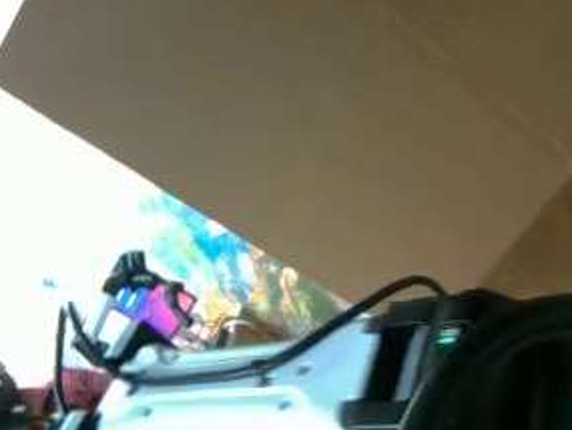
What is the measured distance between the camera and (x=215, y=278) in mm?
2701

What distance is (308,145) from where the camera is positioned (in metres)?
0.966

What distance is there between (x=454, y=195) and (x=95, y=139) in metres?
0.526

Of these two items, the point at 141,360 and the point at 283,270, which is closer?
the point at 141,360

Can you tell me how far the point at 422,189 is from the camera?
3.196ft

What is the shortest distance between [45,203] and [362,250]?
1.913m

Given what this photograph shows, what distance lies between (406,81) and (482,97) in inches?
4.41

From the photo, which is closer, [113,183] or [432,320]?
[432,320]

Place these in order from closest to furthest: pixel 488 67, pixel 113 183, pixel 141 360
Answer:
pixel 141 360
pixel 488 67
pixel 113 183

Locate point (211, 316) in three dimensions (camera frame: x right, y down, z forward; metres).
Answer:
(-0.291, 0.419, 2.760)

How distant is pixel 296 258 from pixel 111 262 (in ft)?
5.930

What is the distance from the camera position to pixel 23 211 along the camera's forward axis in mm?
2663

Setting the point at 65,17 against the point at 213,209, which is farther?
the point at 213,209

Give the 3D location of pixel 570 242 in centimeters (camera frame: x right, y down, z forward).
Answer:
(39.5, 3.7, 85.3)

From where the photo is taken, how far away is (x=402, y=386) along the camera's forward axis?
26.1 cm

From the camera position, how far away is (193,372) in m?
0.356

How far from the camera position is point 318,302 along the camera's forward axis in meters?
2.699

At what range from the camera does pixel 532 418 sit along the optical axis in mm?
229

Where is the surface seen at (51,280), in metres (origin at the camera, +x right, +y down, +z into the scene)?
(-0.900, 0.261, 2.751)

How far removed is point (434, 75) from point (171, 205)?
1832mm

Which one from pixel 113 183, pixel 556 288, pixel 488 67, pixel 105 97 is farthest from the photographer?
pixel 113 183

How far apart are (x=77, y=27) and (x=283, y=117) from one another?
0.292 meters

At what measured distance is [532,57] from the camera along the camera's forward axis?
878 mm
